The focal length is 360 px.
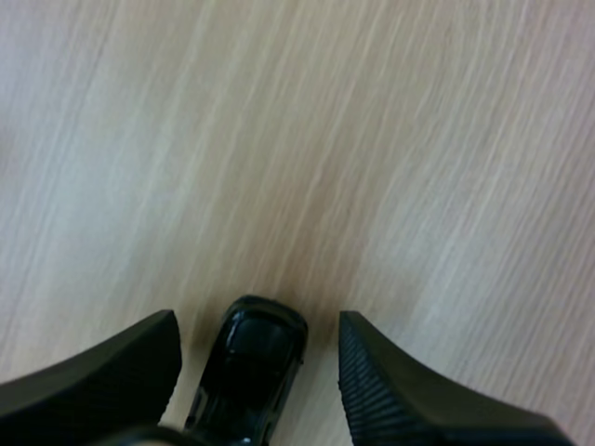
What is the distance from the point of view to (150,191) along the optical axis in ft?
0.408

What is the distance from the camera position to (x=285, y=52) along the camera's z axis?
0.120 metres

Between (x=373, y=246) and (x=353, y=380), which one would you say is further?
(x=373, y=246)

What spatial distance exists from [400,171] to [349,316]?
5.2 cm

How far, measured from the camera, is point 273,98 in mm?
121

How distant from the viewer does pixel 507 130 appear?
122mm

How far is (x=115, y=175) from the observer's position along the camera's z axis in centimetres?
12.4

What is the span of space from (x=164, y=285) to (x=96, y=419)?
54 millimetres

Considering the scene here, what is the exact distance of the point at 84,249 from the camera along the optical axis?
0.126m

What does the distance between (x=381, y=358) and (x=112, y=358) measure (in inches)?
2.48

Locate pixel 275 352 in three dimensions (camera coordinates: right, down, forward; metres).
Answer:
(-0.007, 0.038, 0.109)

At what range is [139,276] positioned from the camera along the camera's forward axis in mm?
127

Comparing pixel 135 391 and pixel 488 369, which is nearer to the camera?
pixel 135 391

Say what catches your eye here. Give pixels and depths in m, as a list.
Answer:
- small toy car (247, 372): 0.109 m

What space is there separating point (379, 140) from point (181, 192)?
7.0 centimetres

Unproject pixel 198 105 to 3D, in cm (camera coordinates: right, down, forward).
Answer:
(-3.4, -4.1, 12.2)

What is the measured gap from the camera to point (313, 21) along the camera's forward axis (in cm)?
11.9
